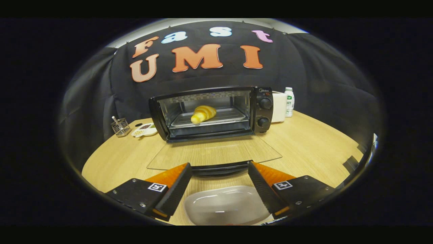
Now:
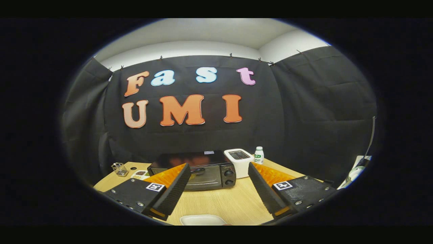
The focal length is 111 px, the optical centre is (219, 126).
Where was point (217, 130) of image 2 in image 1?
[237, 75]
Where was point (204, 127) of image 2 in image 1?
[222, 72]
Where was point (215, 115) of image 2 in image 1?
[233, 61]
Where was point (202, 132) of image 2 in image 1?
[220, 76]
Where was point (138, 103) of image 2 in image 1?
[147, 58]
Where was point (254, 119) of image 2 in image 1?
[276, 67]
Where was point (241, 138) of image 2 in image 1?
[263, 84]
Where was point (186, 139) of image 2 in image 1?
[202, 83]
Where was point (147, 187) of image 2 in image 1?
on the gripper
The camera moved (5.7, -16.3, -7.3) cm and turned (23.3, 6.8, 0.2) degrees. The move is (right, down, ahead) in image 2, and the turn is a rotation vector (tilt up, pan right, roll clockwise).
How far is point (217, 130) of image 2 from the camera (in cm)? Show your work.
Same point in image 1: (237, 75)
Lens distortion: too large to triangulate
Depth ≈ 95.9 cm
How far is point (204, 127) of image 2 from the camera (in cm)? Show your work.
Same point in image 1: (222, 72)
Lens distortion: too large to triangulate
Depth ≈ 94.0 cm
